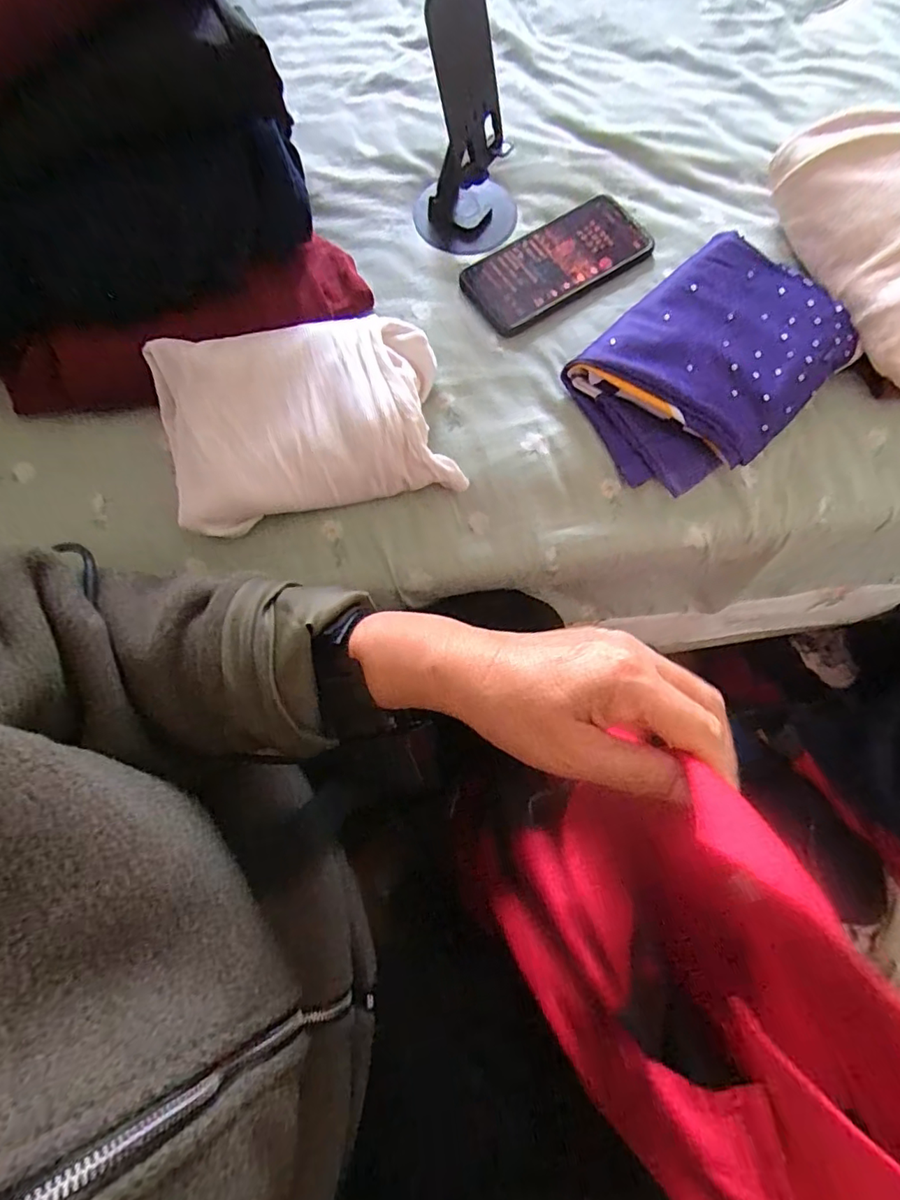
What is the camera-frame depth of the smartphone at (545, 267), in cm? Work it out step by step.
Edges: (475, 309), (632, 217)
Physical span across the view ≈ 15.8 cm
Span in pixels = √((632 - 475)² + (309 - 217)²) = 182 px
Focal length ≈ 550 px
Distance from the camera = focal length · physical span / span in pixels = 550 · 15.8 / 182 = 47.7 cm
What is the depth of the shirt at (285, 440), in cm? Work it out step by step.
Edges: (163, 430), (436, 375)
Physical span across the view ≈ 20.6 cm
Span in pixels = √((436 - 163)² + (430 - 375)²) = 278 px
Distance from the camera = focal length · physical span / span in pixels = 550 · 20.6 / 278 = 40.8 cm
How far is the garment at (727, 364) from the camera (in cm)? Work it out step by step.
Edges: (621, 478), (830, 294)
Physical span across the view ≈ 22.0 cm
Span in pixels = √((830 - 621)² + (478 - 294)²) = 278 px
Distance from the camera = focal length · physical span / span in pixels = 550 · 22.0 / 278 = 43.5 cm
